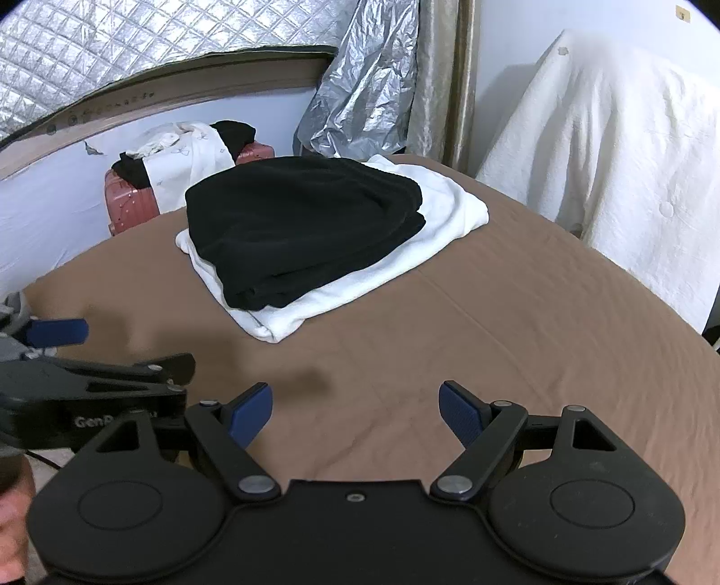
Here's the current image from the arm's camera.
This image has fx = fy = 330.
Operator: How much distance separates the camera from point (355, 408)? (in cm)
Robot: 31.8 centimeters
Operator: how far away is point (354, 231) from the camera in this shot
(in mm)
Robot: 430 millimeters
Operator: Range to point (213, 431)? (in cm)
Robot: 7.7 centimeters
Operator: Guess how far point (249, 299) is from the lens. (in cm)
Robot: 36.9 centimeters
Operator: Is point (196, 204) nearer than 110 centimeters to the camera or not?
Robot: yes
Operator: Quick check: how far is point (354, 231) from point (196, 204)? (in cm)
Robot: 25.1 centimeters
